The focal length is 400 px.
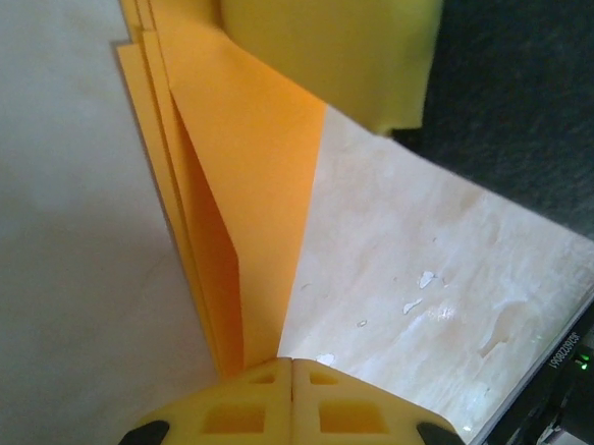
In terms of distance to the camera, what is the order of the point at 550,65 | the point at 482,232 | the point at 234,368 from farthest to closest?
1. the point at 482,232
2. the point at 234,368
3. the point at 550,65

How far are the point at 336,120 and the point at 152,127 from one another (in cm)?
4.1

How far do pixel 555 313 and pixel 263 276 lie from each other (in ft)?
0.852

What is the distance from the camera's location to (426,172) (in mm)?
117

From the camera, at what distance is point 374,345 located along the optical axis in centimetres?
12.7

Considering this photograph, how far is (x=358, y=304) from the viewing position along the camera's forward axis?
0.114 metres

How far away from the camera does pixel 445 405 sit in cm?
18.4

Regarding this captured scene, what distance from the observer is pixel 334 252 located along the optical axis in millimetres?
101

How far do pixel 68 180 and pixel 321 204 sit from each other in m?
0.053

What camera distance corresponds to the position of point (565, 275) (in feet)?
0.830

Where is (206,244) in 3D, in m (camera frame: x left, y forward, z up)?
(0.017, 0.074, -0.004)

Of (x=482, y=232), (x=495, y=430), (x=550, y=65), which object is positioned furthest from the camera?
(x=495, y=430)

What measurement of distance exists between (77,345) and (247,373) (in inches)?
1.29

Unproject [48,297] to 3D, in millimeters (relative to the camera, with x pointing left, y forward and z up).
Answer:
(38, 60, -12)

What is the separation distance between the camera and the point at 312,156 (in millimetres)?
84

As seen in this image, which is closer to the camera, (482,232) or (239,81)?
(239,81)

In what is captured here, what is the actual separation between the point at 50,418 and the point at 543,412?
0.332 metres

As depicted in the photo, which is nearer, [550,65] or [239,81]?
[550,65]

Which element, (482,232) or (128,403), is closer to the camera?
(128,403)

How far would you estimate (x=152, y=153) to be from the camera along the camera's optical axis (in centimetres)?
6.4

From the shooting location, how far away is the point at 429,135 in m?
0.044

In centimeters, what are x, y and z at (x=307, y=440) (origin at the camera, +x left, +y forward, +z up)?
(-0.2, 5.8, -3.2)

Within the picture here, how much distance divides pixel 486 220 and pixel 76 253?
0.462 ft
